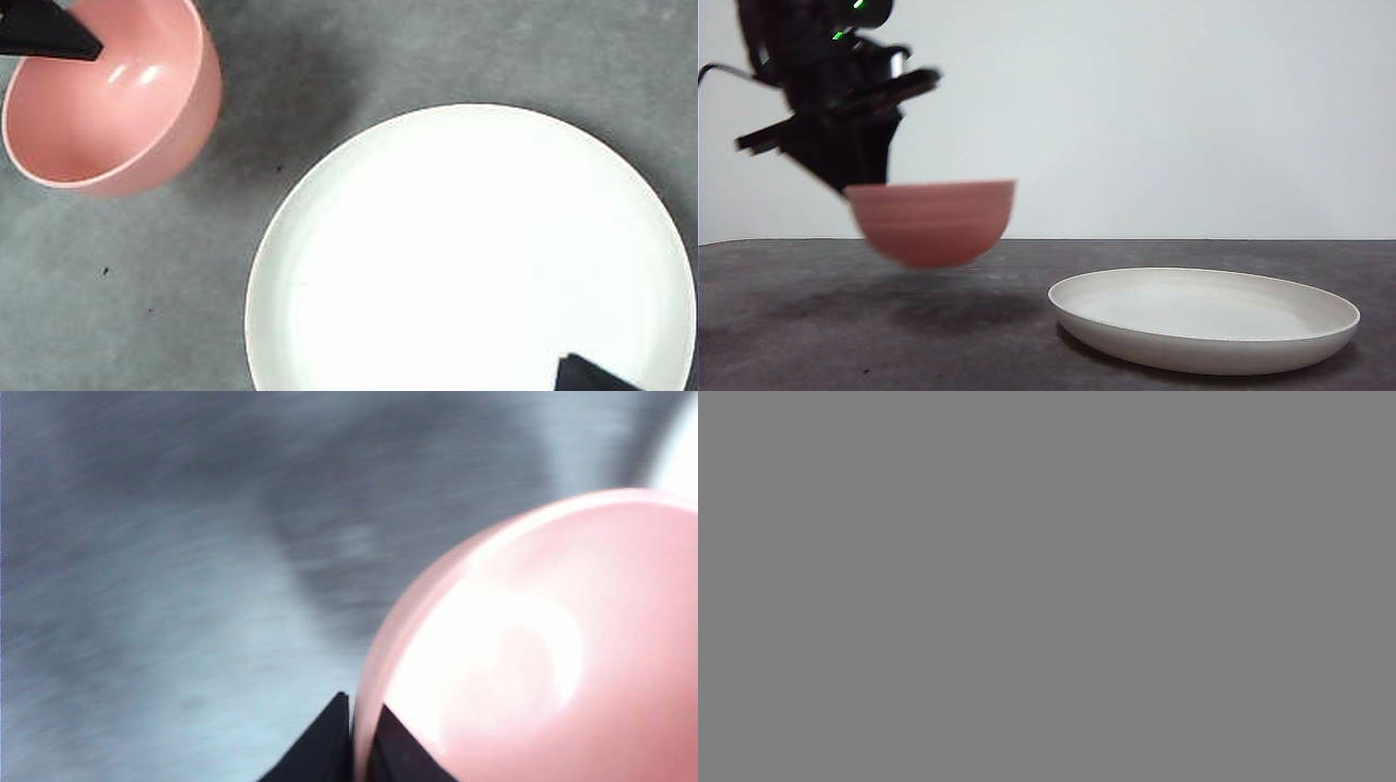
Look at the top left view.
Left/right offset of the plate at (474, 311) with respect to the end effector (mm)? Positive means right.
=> 96
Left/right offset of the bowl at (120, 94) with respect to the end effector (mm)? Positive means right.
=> -91
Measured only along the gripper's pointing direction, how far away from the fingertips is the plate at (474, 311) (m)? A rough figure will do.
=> 0.22
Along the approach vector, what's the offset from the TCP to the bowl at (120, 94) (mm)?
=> 349
